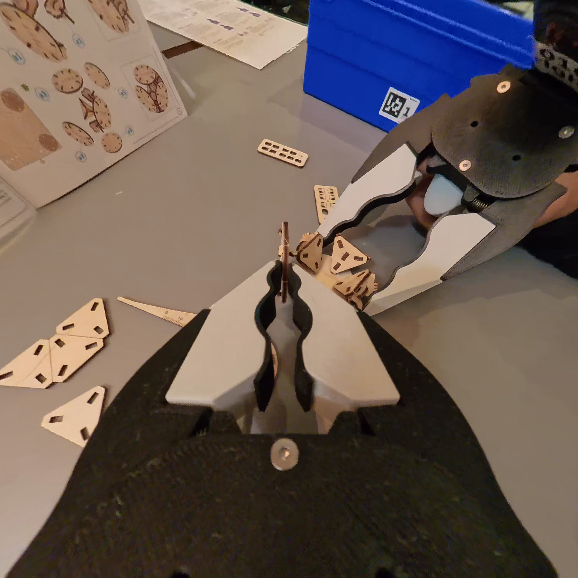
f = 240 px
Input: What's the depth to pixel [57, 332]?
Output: 14.8 centimeters
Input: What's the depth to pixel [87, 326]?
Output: 15.3 centimeters
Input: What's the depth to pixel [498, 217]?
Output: 13.9 centimeters
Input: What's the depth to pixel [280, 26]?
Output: 44.4 centimeters
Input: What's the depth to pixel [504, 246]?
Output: 13.8 centimeters
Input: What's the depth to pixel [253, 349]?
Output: 7.9 centimeters
